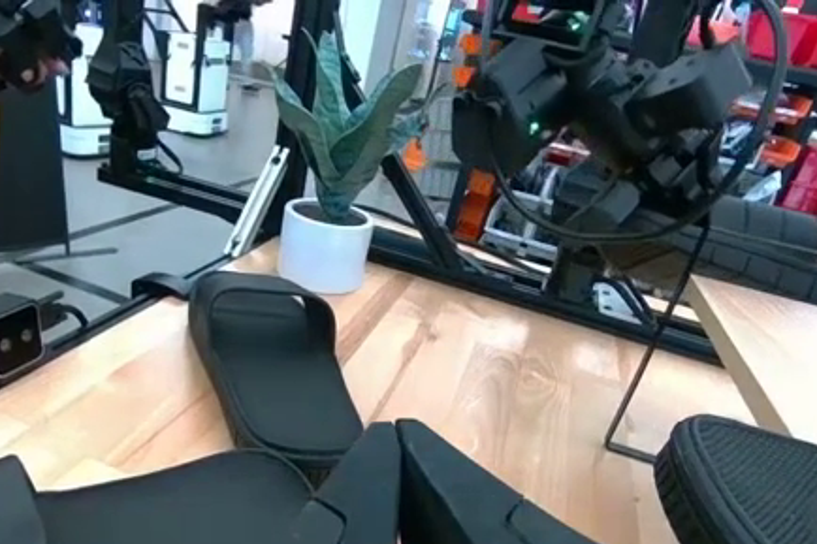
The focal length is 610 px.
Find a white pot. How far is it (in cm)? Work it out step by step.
Position in the image: (324, 247)
Edge pixels: (281, 239), (366, 255)
Size in pixels = √((366 − 281)² + (255 − 239)²) = 86 px
Actual size ≈ 8.9 cm
Distance from the camera = focal length × actual size / size in pixels = 610 × 8.9 / 86 = 63.1 cm
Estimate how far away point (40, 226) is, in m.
2.314
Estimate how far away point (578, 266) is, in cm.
68.1
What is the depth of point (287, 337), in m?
0.475
